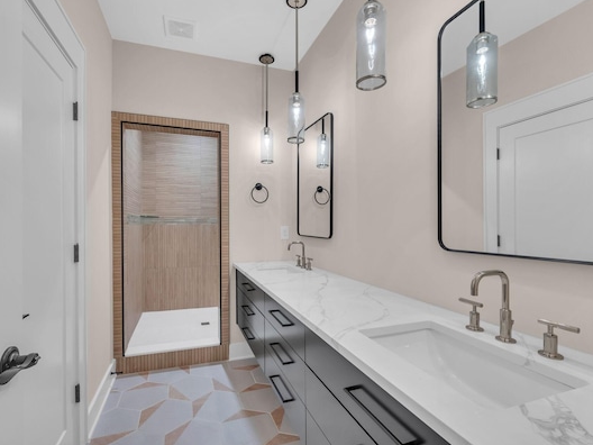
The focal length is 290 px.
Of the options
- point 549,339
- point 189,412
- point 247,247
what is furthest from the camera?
point 247,247

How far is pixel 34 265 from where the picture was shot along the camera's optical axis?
107 centimetres

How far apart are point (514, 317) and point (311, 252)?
159 cm

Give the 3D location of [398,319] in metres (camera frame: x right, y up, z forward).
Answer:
(0.39, -0.38, 1.19)

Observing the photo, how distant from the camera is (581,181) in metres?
0.88

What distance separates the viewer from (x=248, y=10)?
2040 millimetres

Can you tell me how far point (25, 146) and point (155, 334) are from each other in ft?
7.46

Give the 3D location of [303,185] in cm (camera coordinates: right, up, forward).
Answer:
(5, 32, 258)

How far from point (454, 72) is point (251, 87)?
6.30 ft

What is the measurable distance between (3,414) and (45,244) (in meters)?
0.72

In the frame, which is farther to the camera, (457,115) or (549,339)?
(457,115)

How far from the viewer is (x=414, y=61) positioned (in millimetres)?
1462

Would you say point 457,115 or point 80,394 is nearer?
point 457,115

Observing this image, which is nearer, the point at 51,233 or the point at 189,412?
the point at 51,233

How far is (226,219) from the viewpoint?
8.48 feet

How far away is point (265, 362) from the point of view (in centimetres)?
188

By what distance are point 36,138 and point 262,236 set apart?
1852 mm

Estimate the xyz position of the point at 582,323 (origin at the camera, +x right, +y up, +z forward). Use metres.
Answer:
(0.81, -0.29, 0.91)

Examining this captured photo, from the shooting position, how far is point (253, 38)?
2351 mm

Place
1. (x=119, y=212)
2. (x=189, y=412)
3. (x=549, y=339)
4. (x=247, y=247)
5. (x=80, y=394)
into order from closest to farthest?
1. (x=549, y=339)
2. (x=80, y=394)
3. (x=189, y=412)
4. (x=119, y=212)
5. (x=247, y=247)

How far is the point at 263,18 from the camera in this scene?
2.13 meters

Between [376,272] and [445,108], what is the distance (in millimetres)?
906

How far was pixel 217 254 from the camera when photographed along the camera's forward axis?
263 centimetres
